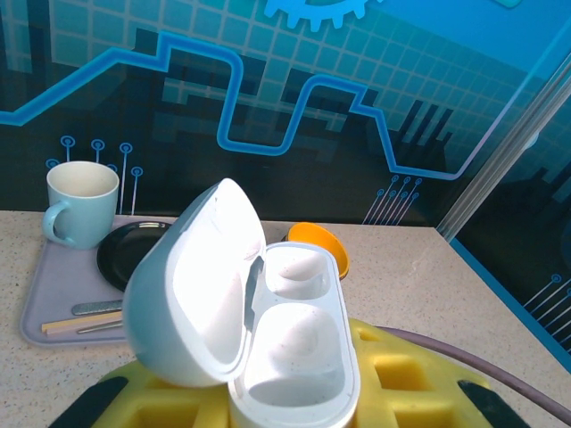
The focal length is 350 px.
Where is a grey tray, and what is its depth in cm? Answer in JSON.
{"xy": [68, 280], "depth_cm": 44.2}
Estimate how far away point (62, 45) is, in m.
0.41
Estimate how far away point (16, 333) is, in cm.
37.7
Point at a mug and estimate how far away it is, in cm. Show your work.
Pixel: (82, 187)
Opposite edges: (76, 248), (84, 161)
Apparent size = sqrt((84 - 76)^2 + (248 - 161)^2) = 87 px
Real size ≈ 11.9 cm
Distance = focal length * real size / apparent size = 350 * 11.9 / 87 = 47.9 cm
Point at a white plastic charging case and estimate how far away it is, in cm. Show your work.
Pixel: (223, 308)
Opposite edges: (153, 247), (357, 399)
Apparent size = sqrt((357 - 153)^2 + (399 - 247)^2) = 254 px
Real size ≈ 4.1 cm
Distance = focal length * real size / apparent size = 350 * 4.1 / 254 = 5.6 cm
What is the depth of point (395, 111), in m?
0.64
